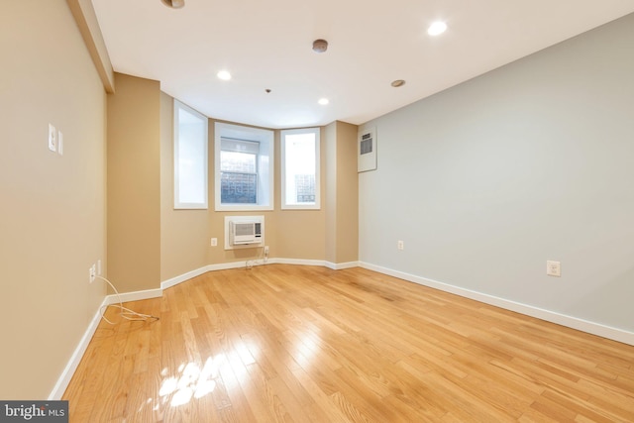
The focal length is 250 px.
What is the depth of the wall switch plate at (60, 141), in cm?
132.5
